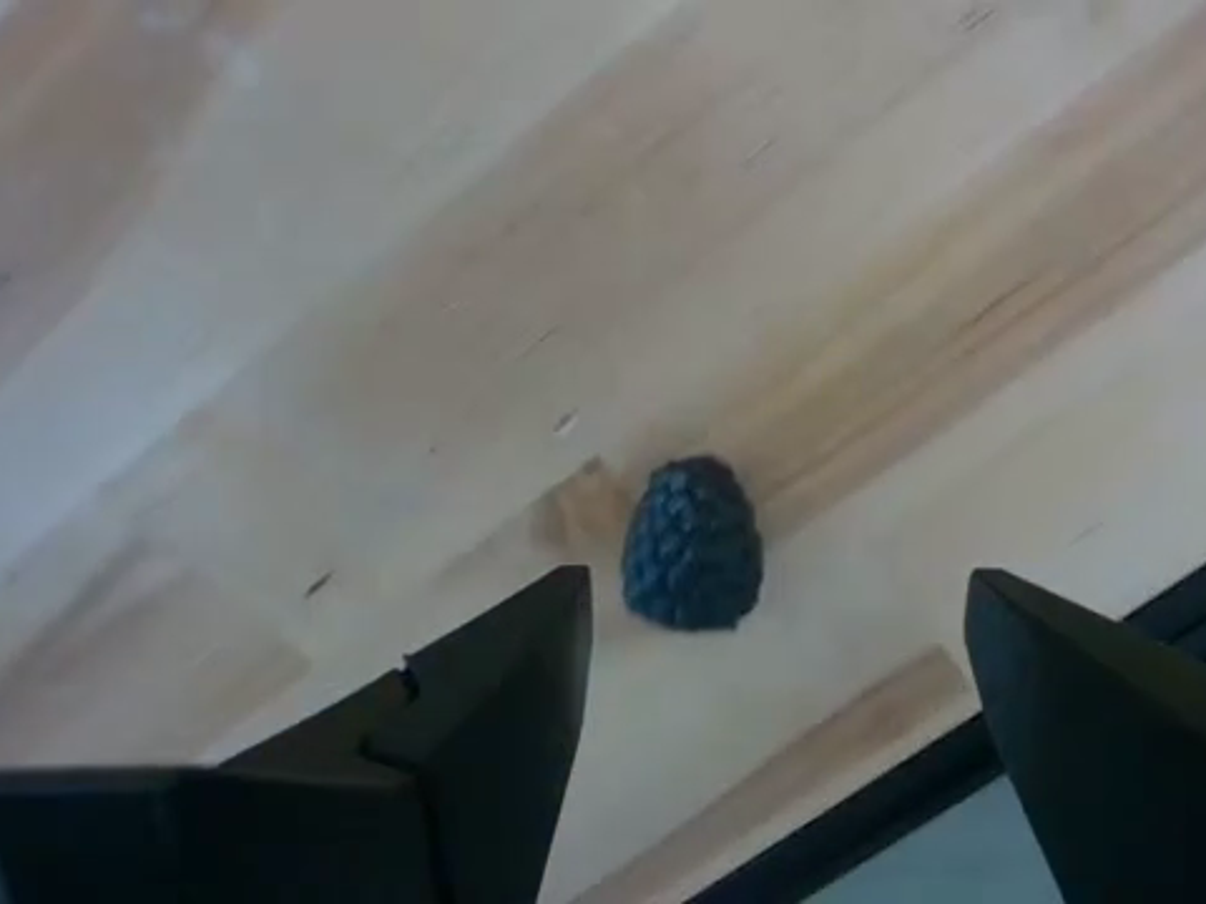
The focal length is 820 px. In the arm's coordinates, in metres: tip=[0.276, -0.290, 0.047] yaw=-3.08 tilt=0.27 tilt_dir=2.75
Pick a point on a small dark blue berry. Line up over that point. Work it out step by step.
Small dark blue berry: pixel (692, 543)
Where the gripper would land: (747, 536)
Error right in the picture ~ -0.009 m
Error up in the picture ~ 0.001 m
Picture right, in the arm's axes = (cos(yaw), sin(yaw)) = (cos(-3.08), sin(-3.08)) = (-0.998, -0.062)
Picture up, in the arm's axes = (-sin(yaw), cos(yaw)) = (0.062, -0.998)
Move = error right * picture right + error up * picture up = -0.009 * (-0.998, -0.062) + 0.001 * (0.062, -0.998) = (0.009, 0.000) m
Goal = tip + move = (0.276, -0.290) + (0.009, 0.000) = (0.285, -0.290) m
Length of the move = sqrt(0.009**2 + 0.000**2) = 0.009 m
Lined up before the move (within 0.02 m)? 0.009 < 0.02, so yes
